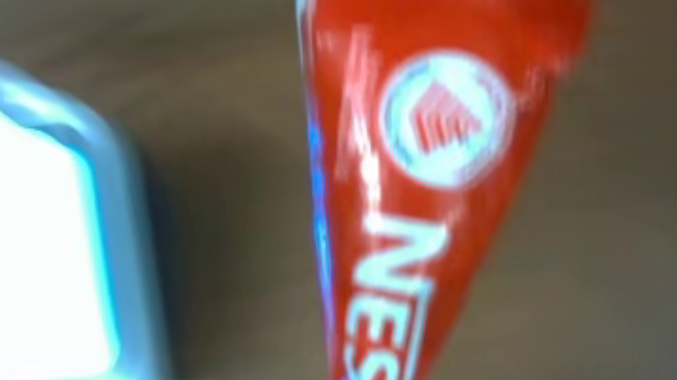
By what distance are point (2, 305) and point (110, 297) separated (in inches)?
1.26

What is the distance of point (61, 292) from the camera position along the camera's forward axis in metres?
0.195

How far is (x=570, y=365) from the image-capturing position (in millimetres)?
249

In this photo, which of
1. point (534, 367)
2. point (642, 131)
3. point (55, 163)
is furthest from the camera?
point (642, 131)

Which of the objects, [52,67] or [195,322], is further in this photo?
[52,67]

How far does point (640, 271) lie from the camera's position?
0.849 ft

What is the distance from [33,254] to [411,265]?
0.544 ft

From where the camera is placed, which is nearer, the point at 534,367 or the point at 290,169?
the point at 534,367

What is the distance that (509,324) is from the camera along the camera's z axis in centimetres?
25.5

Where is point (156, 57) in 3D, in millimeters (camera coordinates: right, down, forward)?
(-86, -63, 296)

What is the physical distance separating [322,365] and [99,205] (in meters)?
0.113

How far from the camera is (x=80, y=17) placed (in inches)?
11.60

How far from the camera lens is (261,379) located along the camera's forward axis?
25.4cm

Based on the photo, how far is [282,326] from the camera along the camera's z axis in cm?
25.9

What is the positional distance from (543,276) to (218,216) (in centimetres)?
14.4

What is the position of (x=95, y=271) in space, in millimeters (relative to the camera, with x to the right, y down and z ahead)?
(-76, 26, 195)

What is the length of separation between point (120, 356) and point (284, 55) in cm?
15.6

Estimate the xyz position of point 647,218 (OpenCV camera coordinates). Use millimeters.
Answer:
(137, 13, 265)

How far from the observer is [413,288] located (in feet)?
0.214

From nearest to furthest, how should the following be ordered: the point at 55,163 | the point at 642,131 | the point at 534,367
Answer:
the point at 55,163 → the point at 534,367 → the point at 642,131

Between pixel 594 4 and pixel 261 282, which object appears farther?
pixel 594 4

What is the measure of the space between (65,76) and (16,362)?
145 mm

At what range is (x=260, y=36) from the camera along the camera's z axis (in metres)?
0.297
